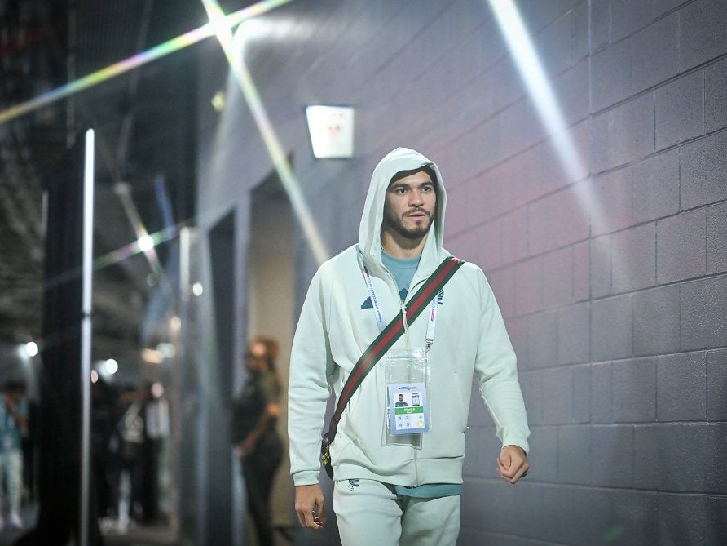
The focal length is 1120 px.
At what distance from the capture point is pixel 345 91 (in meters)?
5.82

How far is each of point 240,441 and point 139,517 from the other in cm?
685

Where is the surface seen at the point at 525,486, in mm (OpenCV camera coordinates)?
(560, 737, 3898)

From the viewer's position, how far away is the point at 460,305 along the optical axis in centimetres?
272

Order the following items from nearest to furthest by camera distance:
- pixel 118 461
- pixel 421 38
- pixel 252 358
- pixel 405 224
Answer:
pixel 405 224
pixel 421 38
pixel 252 358
pixel 118 461

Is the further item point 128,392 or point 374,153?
point 128,392

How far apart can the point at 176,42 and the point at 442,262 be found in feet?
27.8

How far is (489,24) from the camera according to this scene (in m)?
4.12

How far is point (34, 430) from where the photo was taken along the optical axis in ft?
51.4

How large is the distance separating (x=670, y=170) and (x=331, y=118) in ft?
8.97

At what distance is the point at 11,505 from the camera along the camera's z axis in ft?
37.7

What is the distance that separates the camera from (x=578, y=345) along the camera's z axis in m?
3.54

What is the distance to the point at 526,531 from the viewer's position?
153 inches

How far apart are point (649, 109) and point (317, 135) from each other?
8.51 feet

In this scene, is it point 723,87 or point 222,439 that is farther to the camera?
point 222,439

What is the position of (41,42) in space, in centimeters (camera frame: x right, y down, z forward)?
(-289, -207, 1009)

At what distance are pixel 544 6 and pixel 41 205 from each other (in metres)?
15.0

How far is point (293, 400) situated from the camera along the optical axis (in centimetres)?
278

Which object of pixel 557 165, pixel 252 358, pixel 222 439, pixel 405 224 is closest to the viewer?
pixel 405 224

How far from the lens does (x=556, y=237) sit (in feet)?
12.0

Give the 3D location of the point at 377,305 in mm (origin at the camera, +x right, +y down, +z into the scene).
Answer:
(34, 78, 2696)

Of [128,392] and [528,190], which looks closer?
[528,190]

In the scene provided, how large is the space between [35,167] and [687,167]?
1292cm
